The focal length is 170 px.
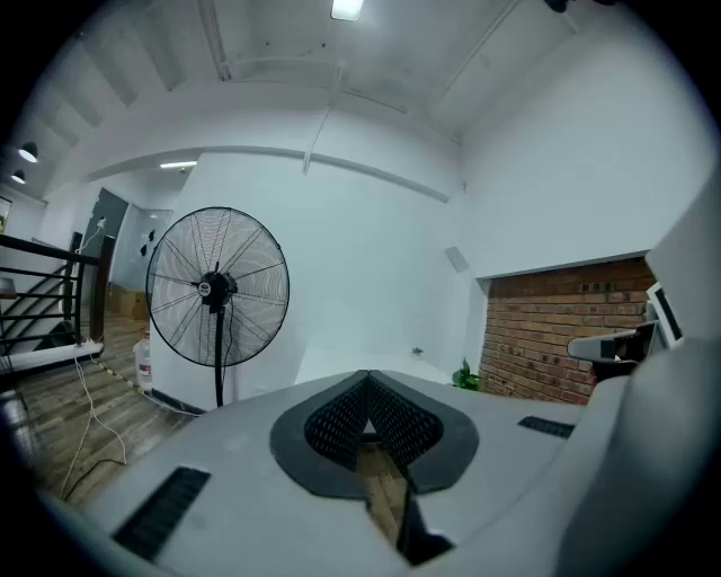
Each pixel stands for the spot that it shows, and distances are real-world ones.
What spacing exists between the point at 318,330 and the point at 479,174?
1777 mm

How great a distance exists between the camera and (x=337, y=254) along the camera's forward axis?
107.6cm

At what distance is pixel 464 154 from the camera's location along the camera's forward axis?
4.229 feet

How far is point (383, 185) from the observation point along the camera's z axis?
1179mm

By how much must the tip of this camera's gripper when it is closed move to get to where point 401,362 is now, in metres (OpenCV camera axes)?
(0.234, 0.399, 0.869)

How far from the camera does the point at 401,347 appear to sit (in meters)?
1.143

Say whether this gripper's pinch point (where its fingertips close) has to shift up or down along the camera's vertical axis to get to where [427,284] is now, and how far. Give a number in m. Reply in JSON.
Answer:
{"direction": "up", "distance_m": 0.082}

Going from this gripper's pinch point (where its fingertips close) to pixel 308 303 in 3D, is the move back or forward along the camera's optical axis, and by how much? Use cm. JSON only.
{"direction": "forward", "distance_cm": 90.9}

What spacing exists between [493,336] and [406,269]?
0.819 m

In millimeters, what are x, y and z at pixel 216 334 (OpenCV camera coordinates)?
(-707, 223, 669)

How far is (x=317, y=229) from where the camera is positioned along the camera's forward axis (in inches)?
41.46

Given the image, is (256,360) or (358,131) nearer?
(256,360)

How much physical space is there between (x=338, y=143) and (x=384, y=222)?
723 millimetres

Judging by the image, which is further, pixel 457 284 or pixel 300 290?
pixel 457 284

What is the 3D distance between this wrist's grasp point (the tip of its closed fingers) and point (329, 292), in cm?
96.7

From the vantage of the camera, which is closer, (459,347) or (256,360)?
(256,360)

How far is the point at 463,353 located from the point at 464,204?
115.8 cm

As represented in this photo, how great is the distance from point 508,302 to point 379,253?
0.980 meters

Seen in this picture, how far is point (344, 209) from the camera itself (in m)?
1.101

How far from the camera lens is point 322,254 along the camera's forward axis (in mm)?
1054

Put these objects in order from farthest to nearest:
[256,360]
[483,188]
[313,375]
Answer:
[483,188] → [256,360] → [313,375]

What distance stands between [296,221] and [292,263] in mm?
279

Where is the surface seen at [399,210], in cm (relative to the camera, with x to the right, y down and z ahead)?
(28.0, -58.8, 119.7)

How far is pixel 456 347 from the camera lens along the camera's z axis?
3.734ft

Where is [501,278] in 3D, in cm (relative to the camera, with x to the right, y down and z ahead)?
(103.0, -7.0, 105.0)

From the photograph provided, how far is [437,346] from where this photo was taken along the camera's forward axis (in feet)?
3.965

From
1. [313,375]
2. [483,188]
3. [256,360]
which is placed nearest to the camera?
[313,375]
